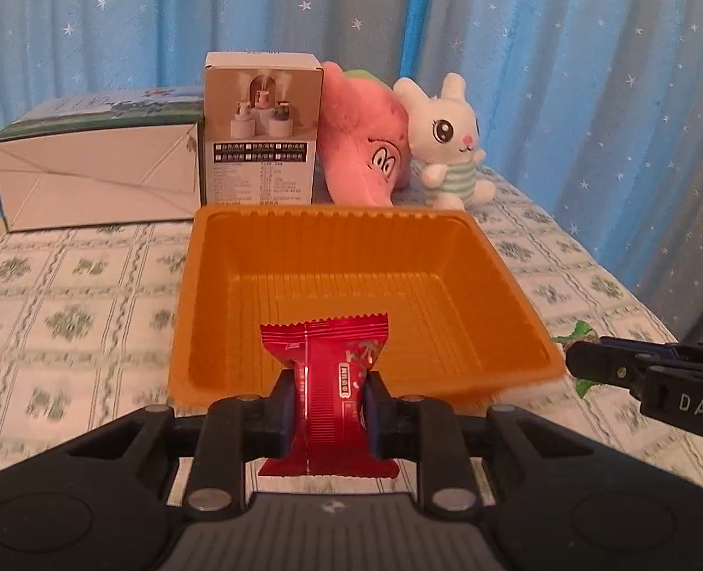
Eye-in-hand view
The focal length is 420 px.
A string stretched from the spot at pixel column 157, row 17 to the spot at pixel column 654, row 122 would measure 104.3 centimeters.
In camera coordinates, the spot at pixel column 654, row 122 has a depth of 68.7 centimeters.
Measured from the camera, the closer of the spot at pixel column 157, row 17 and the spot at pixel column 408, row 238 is the spot at pixel column 408, row 238.
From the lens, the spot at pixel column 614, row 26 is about 60.3 centimeters away.
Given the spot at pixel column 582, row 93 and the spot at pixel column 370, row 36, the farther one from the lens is the spot at pixel column 582, row 93.
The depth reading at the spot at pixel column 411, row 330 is 37.9 centimeters.
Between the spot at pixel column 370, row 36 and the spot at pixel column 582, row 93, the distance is 46.9 centimeters.
